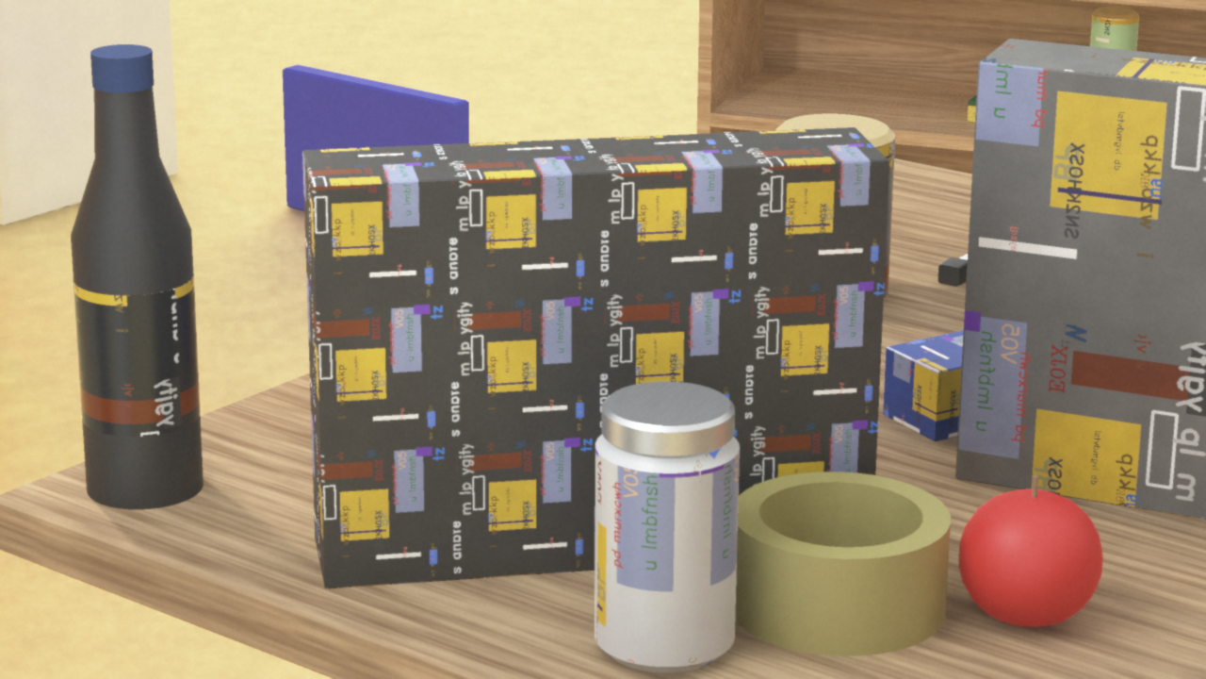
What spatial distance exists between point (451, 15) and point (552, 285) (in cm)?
498.4

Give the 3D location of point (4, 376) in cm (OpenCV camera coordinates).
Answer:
(-87.7, 5.4, 393.1)

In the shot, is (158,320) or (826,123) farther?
(826,123)

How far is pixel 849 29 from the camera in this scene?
130.98 inches

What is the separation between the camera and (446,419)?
1.259 meters

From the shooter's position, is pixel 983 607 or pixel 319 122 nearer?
pixel 983 607

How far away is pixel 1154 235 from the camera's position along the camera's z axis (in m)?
1.327

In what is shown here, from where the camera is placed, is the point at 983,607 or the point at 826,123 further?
the point at 826,123

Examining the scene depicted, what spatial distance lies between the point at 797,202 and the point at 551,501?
7.27 inches

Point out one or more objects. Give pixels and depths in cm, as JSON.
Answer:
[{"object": "plug", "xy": [953, 271], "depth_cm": 170.6}, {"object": "jar", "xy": [666, 526], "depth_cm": 116.7}]

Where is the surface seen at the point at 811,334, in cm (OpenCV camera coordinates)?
(9.9, -0.2, 127.8)

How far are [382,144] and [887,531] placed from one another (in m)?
3.338

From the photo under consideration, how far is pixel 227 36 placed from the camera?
19.552ft

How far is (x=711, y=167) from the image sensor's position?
4.073 ft

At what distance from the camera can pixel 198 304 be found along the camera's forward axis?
4.243 meters

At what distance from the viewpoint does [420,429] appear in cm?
125.8

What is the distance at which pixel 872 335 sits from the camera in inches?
50.54

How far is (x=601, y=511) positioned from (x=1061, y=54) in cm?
36.0
